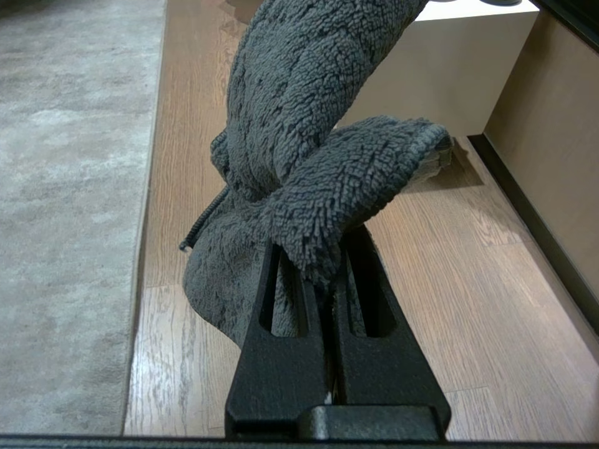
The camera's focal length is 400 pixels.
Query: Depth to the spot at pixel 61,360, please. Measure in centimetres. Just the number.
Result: 72.3
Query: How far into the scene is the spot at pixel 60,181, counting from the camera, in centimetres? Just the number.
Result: 100.5
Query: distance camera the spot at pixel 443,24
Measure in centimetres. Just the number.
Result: 77.9
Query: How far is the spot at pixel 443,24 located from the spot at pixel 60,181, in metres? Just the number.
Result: 0.967
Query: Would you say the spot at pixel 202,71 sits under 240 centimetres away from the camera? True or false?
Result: true
